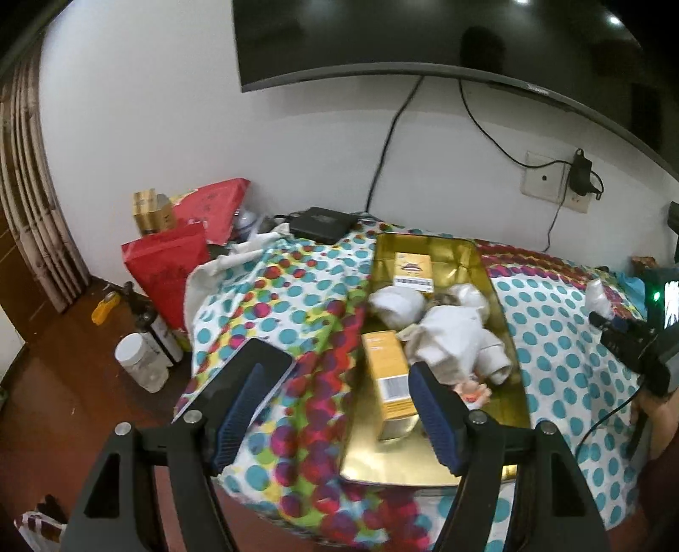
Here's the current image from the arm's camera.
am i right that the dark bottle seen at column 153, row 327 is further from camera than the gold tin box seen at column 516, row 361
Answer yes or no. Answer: yes
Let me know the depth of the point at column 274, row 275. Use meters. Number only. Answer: 0.399
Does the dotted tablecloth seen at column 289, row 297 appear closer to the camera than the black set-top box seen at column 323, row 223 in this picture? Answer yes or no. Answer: yes
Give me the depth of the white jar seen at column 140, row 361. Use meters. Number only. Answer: 0.363
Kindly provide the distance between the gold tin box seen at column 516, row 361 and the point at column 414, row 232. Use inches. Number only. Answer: 13.7
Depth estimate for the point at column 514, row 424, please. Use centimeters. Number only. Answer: 17.3
